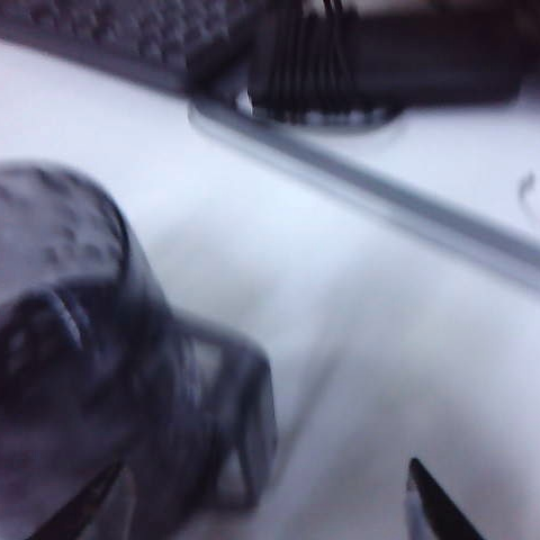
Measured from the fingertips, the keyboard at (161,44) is 28.4 cm away.
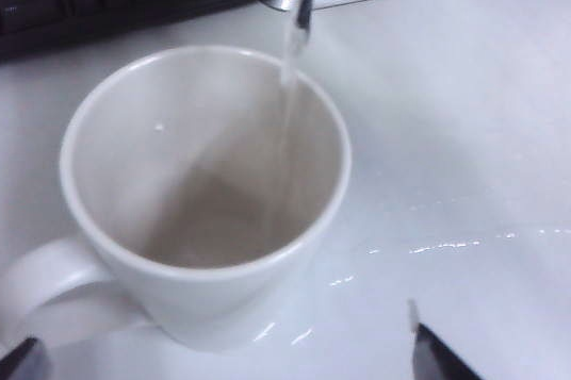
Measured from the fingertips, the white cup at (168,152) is 11.2 cm away.
